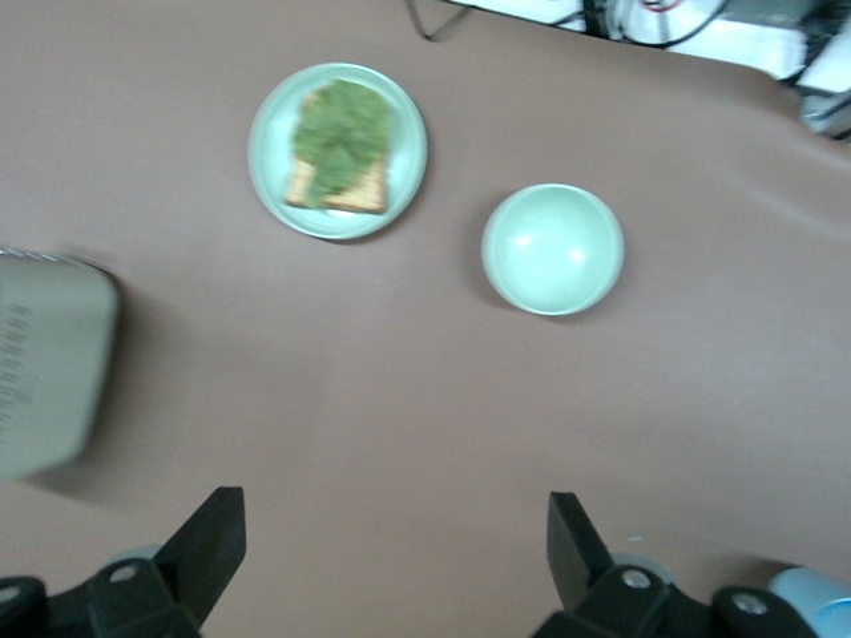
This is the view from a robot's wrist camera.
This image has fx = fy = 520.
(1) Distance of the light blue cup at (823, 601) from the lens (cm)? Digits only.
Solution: 48.1
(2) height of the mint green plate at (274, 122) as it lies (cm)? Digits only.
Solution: 2.7
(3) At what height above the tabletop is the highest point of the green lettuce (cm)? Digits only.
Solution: 3.7
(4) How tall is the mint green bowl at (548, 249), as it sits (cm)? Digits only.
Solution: 4.7
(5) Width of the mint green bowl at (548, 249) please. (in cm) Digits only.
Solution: 14.5
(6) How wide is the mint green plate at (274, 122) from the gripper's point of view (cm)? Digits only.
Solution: 20.3
